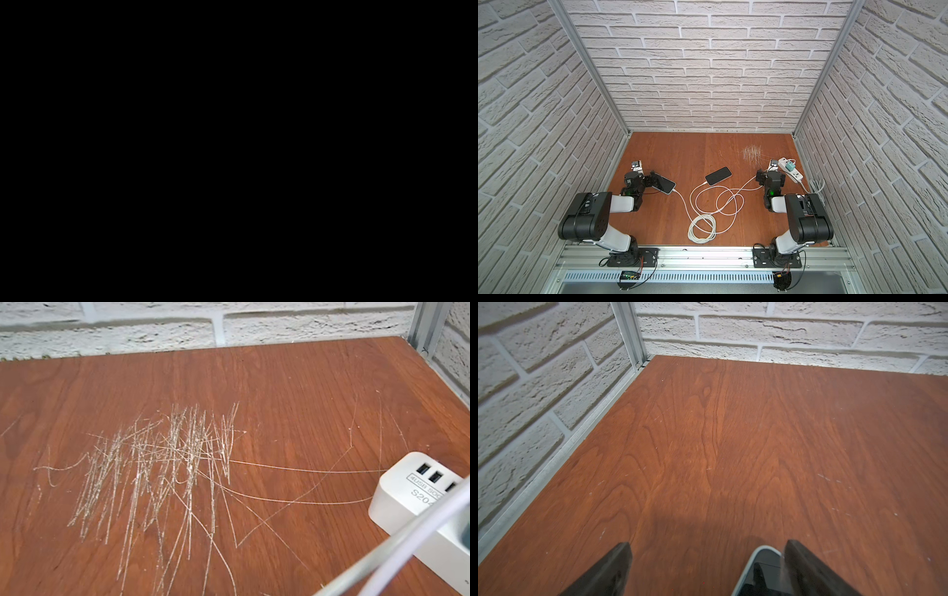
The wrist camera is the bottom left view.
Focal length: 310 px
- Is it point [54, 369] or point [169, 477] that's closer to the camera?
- Closer: point [169, 477]
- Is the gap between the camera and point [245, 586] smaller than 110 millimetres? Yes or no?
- no
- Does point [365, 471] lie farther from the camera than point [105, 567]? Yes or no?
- yes
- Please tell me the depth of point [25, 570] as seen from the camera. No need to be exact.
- The depth is 219 millimetres.
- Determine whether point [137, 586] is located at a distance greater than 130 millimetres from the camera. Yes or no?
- yes
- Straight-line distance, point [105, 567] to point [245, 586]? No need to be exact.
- Around 91 millimetres, point to point.
